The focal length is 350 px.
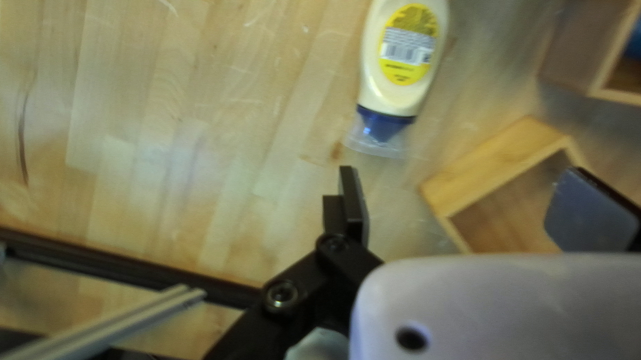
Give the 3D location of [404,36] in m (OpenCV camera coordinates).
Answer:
(0.064, -0.099, 0.250)

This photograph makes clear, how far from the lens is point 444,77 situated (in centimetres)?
31.4

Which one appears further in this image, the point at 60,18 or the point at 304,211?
the point at 304,211

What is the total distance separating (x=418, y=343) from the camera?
0.212 feet

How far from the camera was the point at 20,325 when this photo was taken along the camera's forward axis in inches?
16.10

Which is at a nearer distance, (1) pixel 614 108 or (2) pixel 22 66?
(2) pixel 22 66

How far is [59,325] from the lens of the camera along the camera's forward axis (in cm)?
41.3

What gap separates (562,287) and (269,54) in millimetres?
269

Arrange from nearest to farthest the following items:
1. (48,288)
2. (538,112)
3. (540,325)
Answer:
(540,325) < (538,112) < (48,288)

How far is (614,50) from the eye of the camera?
0.812ft

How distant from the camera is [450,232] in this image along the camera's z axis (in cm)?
31.9

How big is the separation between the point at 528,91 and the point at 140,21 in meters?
0.342

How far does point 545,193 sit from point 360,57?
0.254 meters

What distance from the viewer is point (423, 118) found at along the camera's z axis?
331 millimetres

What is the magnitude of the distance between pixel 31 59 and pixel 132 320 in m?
0.239

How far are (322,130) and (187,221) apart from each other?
0.169 m

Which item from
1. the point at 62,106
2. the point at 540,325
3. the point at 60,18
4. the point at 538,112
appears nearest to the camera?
the point at 540,325

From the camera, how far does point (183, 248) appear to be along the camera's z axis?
378mm

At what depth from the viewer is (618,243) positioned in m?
0.115

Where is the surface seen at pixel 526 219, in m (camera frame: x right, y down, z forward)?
(0.232, 0.050, 0.384)

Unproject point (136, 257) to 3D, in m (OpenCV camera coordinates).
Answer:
(-0.193, 0.090, 0.380)

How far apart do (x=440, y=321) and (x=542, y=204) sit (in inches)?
14.94

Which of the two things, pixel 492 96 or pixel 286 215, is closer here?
pixel 492 96
